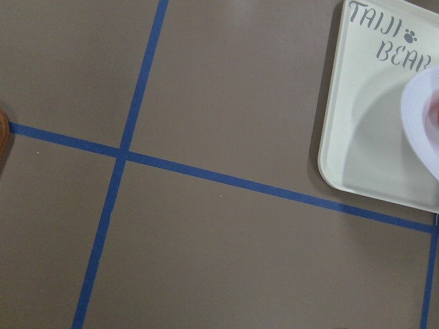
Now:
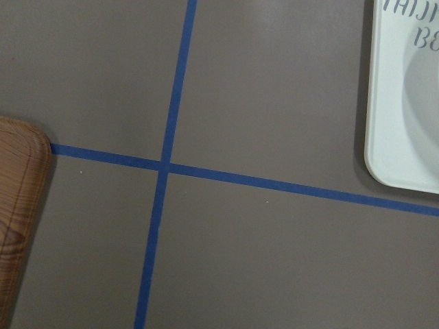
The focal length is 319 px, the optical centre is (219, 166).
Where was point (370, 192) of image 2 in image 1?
[321, 195]
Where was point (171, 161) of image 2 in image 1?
[129, 149]
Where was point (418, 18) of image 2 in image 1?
[383, 32]
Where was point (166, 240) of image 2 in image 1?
[118, 226]
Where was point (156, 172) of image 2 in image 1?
[114, 159]
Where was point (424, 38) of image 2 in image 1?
[387, 52]
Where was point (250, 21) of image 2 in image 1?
[220, 20]
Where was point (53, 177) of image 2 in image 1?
[10, 155]
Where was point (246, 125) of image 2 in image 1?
[207, 121]
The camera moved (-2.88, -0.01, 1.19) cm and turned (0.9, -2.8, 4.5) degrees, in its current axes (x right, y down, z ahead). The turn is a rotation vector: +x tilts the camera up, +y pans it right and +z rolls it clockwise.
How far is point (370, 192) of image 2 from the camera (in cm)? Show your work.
Same point in image 1: (321, 195)
Lens distortion: small
Corrected for the turn = (321, 195) rotated by (-0.9, 2.8, -4.5) degrees = (341, 192)
Disparity in x = 341 - 370 = -29 px
Pixels from centre = 341 - 219 = 122 px
Depth = (focal length · move right - pixels from centre · move ahead) / disparity = (319 · (-2.88) - 122 · 1.19) / (-29) = (-918.72 - 145.18) / (-29) = -1063.9 / (-29) = 36.7 cm
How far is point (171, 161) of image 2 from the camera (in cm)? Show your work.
Same point in image 1: (129, 149)
Lens distortion: small
Corrected for the turn = (129, 149) rotated by (-0.9, 2.8, -4.5) degrees = (145, 161)
Disparity in x = 145 - 171 = -26 px
Pixels from centre = 145 - 219 = -74 px
Depth = (focal length · move right - pixels from centre · move ahead) / disparity = (319 · (-2.88) - (-74) · 1.19) / (-26) = (-918.72 - (-88.06)) / (-26) = -830.66 / (-26) = 31.9 cm
